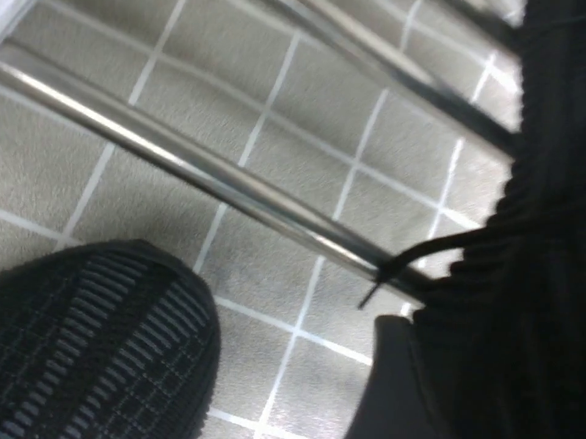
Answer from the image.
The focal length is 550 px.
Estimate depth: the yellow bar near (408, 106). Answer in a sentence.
I can't tell, because I don't see any yellow bar.
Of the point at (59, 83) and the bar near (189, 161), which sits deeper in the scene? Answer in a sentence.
For the point at (59, 83) versus the bar near (189, 161), the deeper object is the bar near (189, 161).
